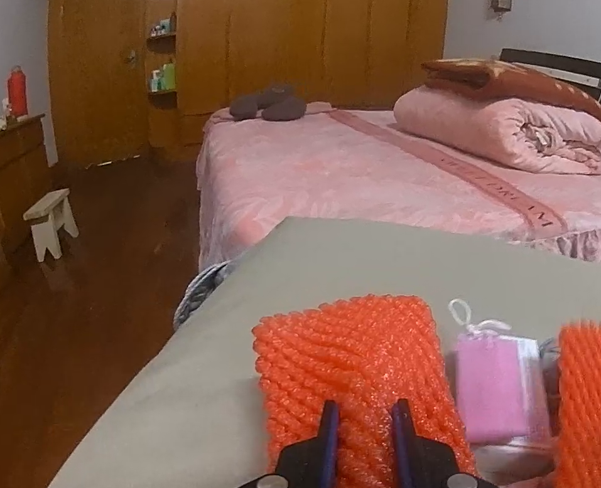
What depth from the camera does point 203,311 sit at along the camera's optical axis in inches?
13.53

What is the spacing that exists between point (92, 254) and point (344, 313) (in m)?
1.812

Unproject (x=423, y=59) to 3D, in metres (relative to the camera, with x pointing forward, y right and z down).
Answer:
(3.110, 1.028, -1.729)

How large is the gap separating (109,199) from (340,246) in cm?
238.6

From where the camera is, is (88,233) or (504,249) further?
(88,233)

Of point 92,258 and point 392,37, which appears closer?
point 92,258

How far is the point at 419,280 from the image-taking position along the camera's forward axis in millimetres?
378

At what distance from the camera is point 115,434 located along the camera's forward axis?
0.218 m

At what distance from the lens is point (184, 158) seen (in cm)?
307.7

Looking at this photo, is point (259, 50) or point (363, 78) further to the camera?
point (363, 78)

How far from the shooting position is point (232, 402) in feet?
0.807

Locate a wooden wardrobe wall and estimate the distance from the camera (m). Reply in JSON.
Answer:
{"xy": [264, 34], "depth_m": 2.744}

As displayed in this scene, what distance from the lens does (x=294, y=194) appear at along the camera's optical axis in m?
0.766

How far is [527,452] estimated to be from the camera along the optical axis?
16.4 cm

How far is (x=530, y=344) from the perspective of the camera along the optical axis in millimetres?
223

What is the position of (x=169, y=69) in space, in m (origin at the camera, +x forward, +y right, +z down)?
(2.794, -1.095, -1.441)

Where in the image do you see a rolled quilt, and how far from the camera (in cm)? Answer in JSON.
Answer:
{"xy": [497, 130], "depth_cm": 98.6}

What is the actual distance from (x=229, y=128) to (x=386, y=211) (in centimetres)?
107.8

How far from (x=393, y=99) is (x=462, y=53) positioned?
0.757 metres

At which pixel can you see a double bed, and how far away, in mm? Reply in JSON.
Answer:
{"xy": [427, 185], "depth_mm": 839}
